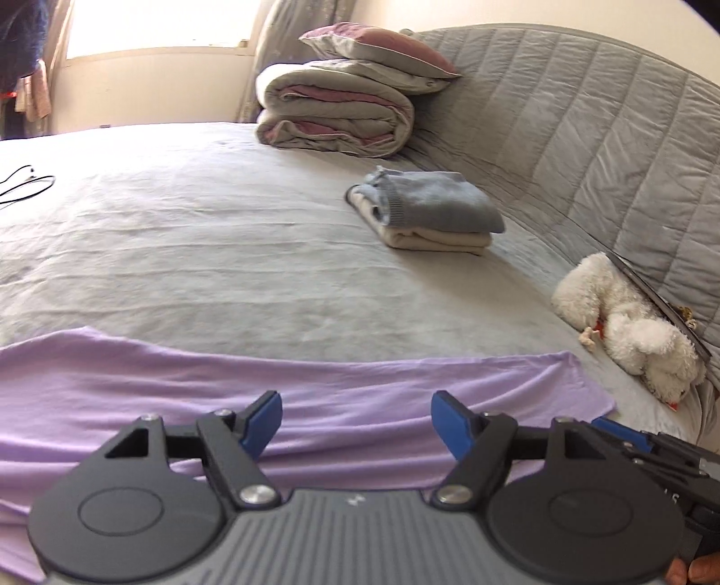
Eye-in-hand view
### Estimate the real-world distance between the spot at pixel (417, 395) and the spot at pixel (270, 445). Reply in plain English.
The distance is about 11.3 centimeters.

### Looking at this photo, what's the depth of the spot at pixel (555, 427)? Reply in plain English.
It's about 8.0 centimeters away.

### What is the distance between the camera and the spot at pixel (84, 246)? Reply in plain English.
30.3 centimeters, roughly.

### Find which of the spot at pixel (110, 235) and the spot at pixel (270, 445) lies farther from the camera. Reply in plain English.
It's the spot at pixel (110, 235).

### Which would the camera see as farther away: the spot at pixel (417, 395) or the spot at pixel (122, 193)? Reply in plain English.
Farther: the spot at pixel (122, 193)

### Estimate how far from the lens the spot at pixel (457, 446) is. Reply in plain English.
It's 10.7 centimeters away.

